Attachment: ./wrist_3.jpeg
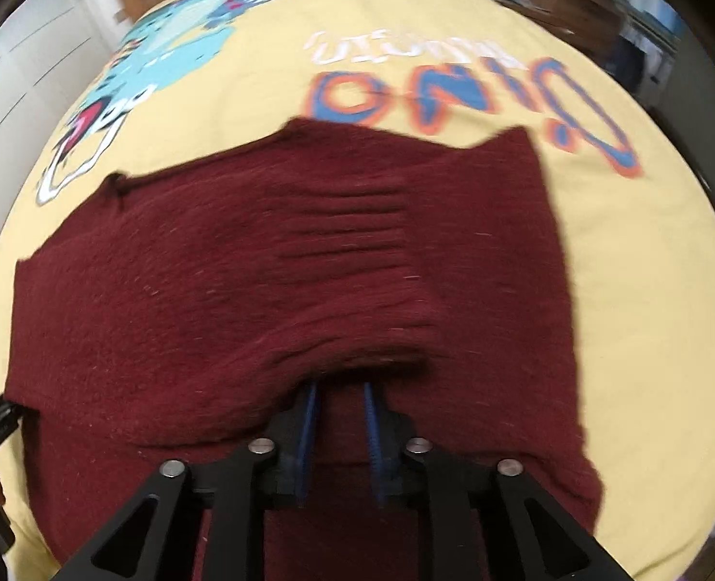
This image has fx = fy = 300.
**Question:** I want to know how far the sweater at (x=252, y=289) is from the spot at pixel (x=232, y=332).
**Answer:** 2.3 centimeters

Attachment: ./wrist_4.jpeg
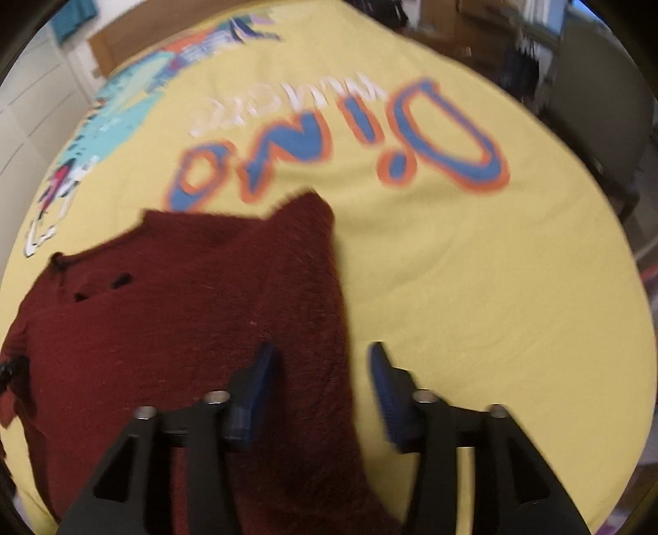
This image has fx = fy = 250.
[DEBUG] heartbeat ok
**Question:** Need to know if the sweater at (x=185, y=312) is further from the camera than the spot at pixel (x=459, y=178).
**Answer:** no

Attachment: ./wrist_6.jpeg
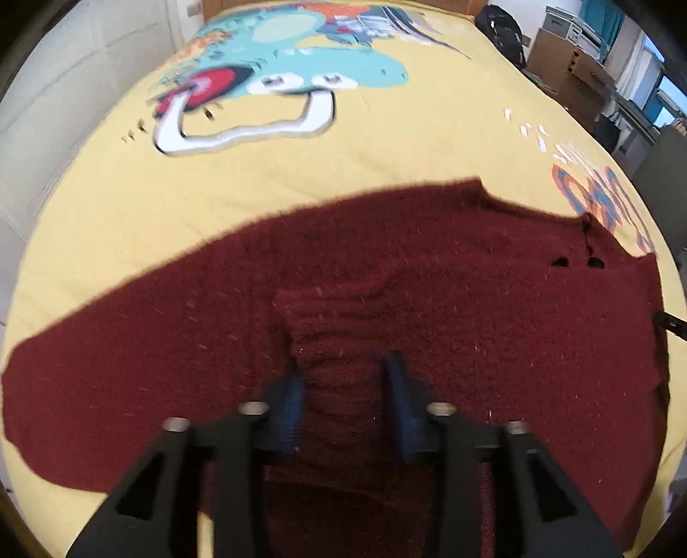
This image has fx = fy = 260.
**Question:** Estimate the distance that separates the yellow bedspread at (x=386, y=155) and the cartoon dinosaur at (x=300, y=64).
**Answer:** 32.5 centimeters

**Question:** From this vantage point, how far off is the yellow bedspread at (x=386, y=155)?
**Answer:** 22.2 centimeters

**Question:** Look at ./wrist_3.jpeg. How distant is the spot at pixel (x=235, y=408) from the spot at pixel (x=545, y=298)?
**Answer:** 15.3 centimeters

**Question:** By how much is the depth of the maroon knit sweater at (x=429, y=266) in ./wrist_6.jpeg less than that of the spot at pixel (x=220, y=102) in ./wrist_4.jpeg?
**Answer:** 13.4 centimeters

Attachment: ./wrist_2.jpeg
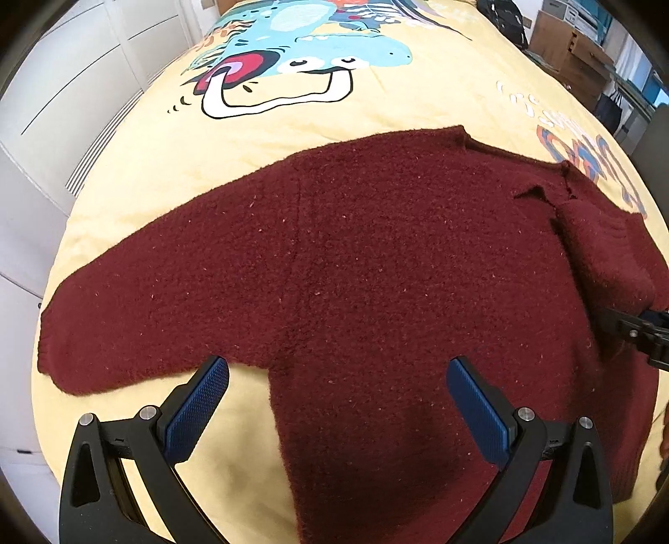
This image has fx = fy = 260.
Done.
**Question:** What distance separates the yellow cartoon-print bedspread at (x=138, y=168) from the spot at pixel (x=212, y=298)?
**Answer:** 29.0 centimeters

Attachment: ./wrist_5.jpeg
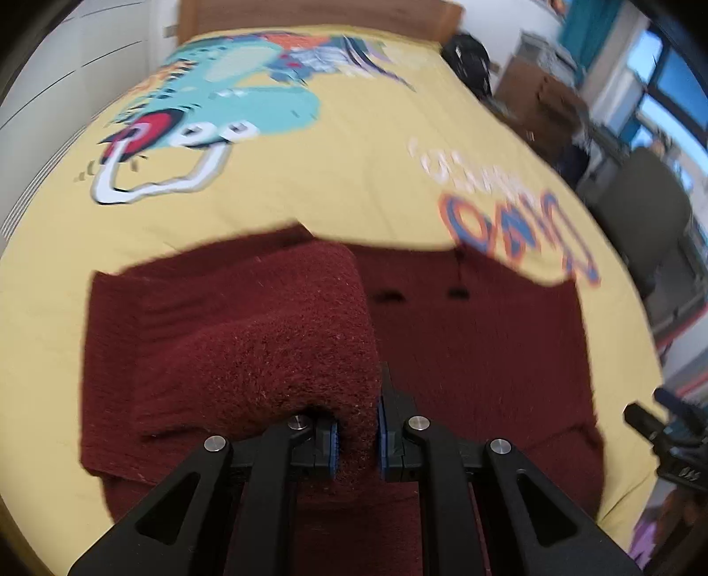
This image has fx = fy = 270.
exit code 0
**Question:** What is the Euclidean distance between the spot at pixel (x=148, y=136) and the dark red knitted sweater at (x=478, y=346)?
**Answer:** 58.0 centimeters

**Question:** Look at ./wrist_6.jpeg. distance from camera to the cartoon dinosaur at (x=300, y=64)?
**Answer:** 34.3 centimeters

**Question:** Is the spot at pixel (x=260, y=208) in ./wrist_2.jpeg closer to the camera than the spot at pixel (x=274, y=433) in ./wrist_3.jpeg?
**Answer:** no

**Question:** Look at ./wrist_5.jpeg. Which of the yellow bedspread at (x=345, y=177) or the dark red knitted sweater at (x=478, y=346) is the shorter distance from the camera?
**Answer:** the dark red knitted sweater

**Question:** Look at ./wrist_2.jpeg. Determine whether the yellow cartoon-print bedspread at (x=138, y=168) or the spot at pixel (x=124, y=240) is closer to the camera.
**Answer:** the spot at pixel (x=124, y=240)

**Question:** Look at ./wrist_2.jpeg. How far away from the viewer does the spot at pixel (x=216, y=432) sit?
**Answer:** 15.5 centimeters

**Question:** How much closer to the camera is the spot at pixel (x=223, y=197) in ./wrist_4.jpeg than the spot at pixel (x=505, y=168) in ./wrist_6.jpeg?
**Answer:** 3.3 centimeters

